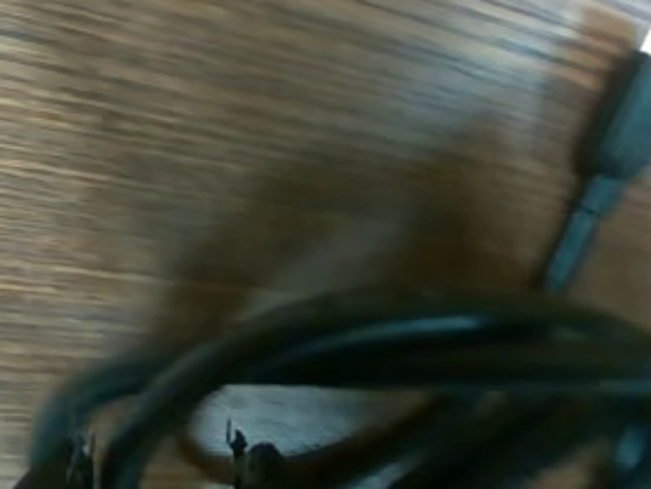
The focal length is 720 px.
**Question:** Is the spot at (525, 267) nearer the camera than the spot at (16, 354) is? Return a boolean.
**Answer:** false

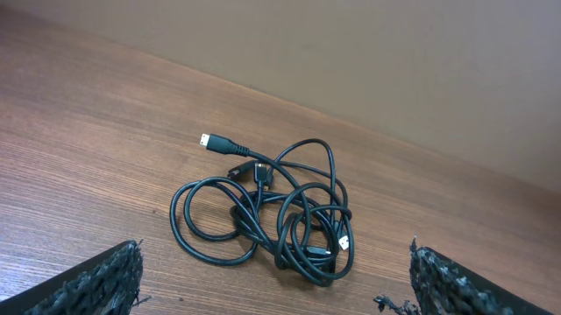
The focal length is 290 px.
**Question:** Is the spot at (106, 106) nearer the camera than the spot at (428, 107) is? Return a boolean.
**Answer:** true

